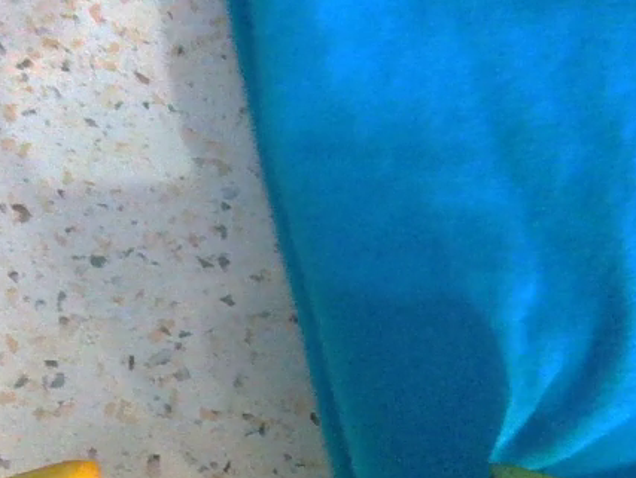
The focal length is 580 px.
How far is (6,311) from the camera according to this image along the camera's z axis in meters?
0.108

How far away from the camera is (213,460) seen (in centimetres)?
10.6

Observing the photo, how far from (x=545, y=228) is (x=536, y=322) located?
0.019 metres

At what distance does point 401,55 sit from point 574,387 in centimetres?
7.3

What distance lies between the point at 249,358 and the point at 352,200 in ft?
0.119

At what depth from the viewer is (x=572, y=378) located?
110mm

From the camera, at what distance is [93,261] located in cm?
11.0

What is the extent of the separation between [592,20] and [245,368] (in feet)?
0.326

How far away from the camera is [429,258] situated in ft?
0.368

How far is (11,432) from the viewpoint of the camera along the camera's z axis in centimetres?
10.4

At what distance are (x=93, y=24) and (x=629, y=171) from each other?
0.366ft

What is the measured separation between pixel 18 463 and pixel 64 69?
0.079 metres

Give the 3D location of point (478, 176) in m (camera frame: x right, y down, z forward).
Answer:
(0.031, -0.012, 0.117)

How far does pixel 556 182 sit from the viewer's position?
0.118m

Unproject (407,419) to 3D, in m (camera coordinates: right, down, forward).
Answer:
(0.016, 0.033, 0.104)

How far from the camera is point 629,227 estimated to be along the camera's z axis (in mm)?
117

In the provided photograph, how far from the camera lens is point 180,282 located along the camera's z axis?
111 millimetres

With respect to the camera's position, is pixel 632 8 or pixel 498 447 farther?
pixel 632 8

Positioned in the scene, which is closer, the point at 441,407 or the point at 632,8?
the point at 441,407

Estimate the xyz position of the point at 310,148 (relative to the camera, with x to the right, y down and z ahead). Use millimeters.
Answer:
(-2, -18, 116)
